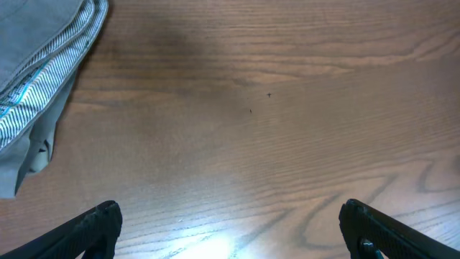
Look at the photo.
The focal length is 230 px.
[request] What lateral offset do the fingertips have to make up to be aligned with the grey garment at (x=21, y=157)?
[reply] Left: 179 mm
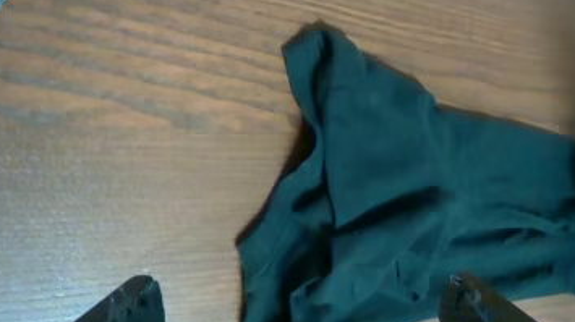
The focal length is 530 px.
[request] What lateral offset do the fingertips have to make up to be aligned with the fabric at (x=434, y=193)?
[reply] Right: 96 mm
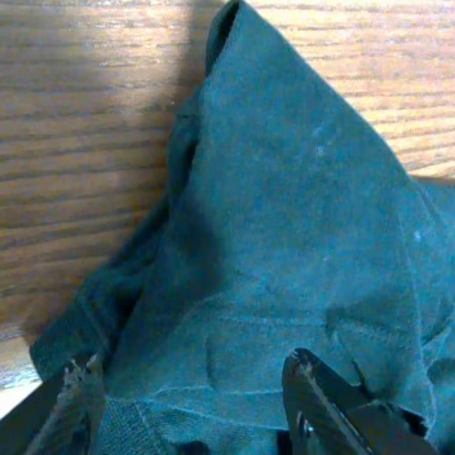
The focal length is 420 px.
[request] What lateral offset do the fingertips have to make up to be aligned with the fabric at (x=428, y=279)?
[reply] Right: 98 mm
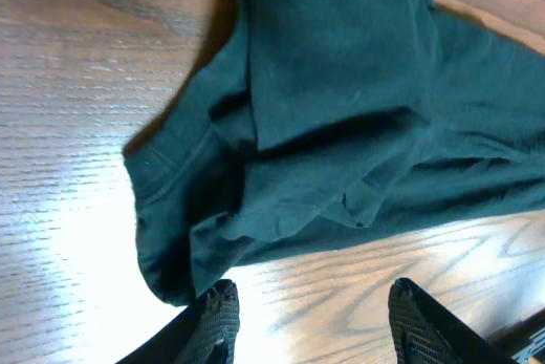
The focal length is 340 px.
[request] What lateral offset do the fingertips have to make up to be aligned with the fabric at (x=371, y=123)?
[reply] Right: 35 mm
